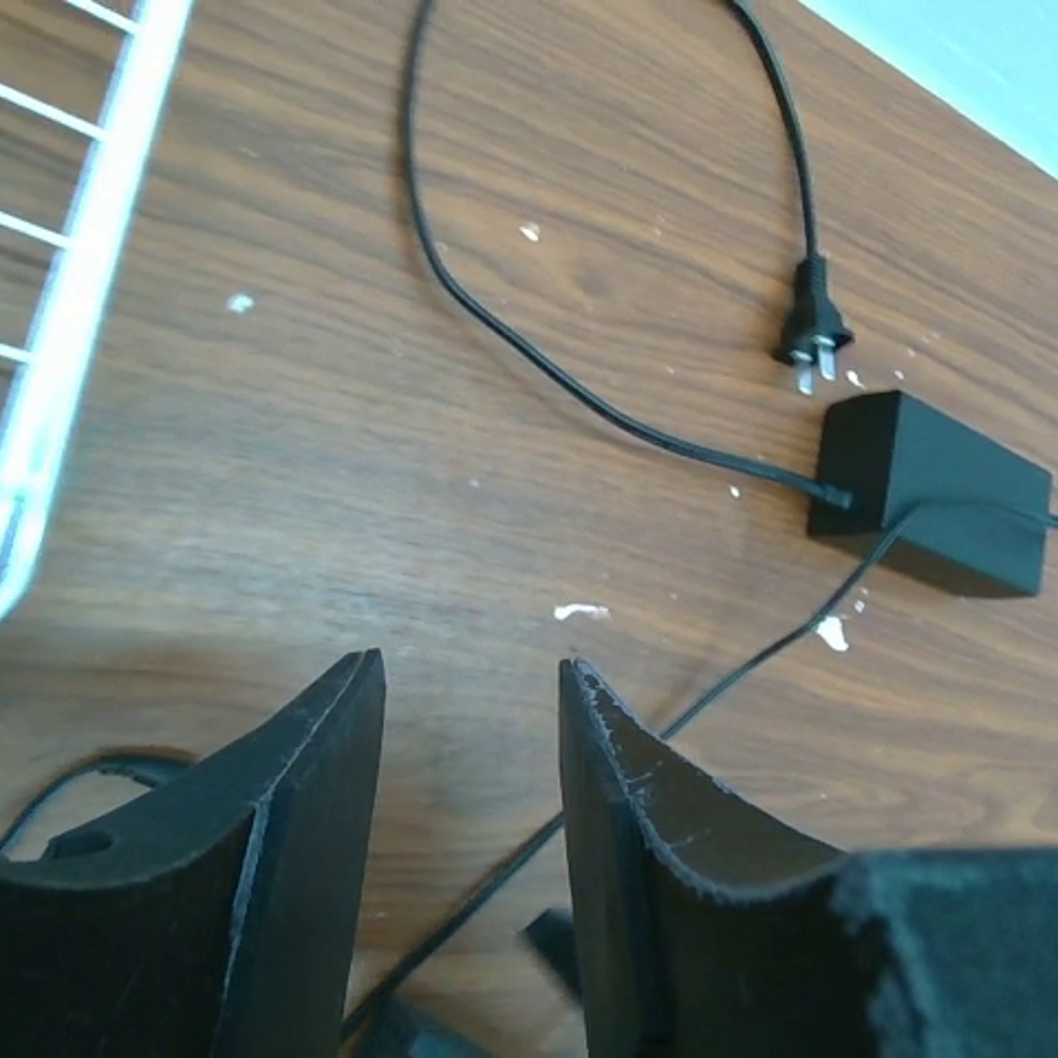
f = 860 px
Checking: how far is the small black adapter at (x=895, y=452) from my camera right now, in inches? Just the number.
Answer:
12.6
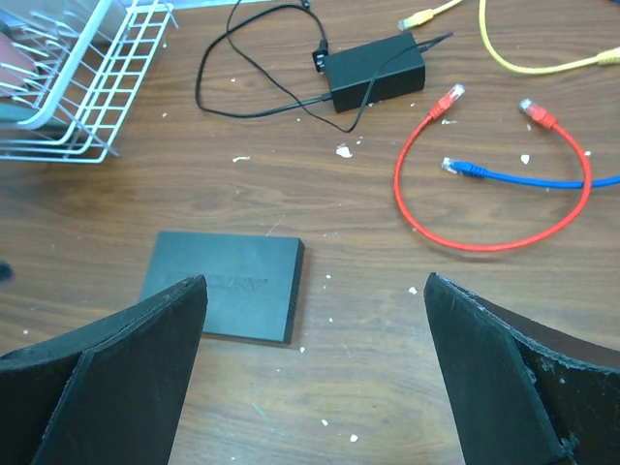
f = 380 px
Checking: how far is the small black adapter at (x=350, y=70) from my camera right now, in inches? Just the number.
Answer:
16.6
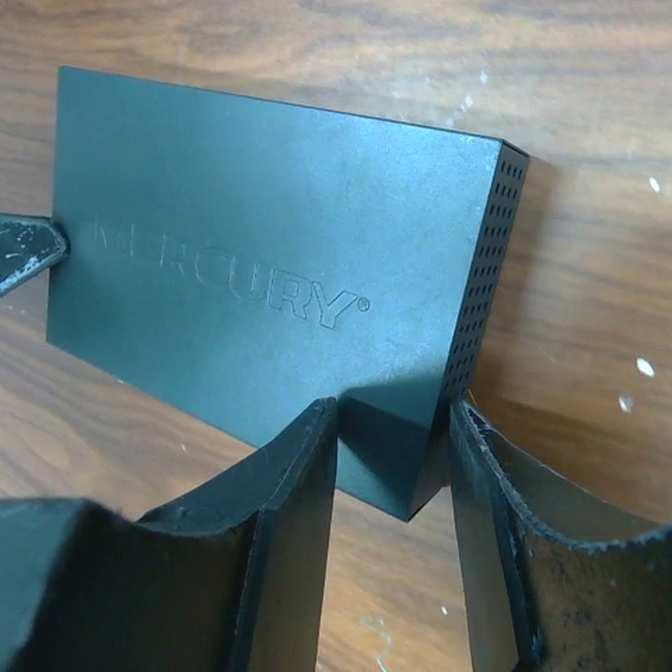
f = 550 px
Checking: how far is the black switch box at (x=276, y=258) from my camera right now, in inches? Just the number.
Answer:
5.9
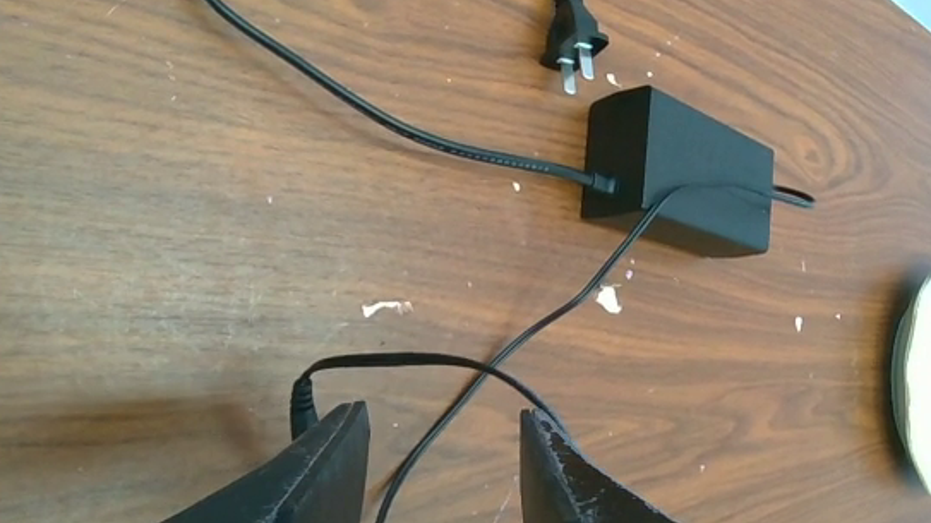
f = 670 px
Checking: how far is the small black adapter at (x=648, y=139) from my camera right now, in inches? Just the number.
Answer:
11.4
